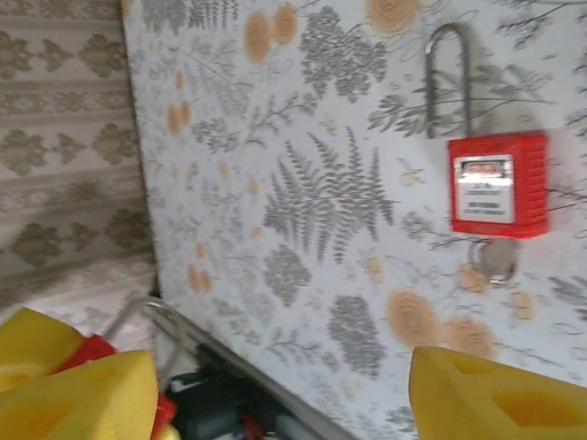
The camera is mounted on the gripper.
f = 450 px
How much farther the point at (147, 25) is than the floral table near (345, 97) from the camera: 264 mm.
The range offset of the point at (117, 186) beyond the point at (333, 307) is 381 mm.
The point at (401, 361) and the floral table near (345, 97) sit about 178 mm from each other.
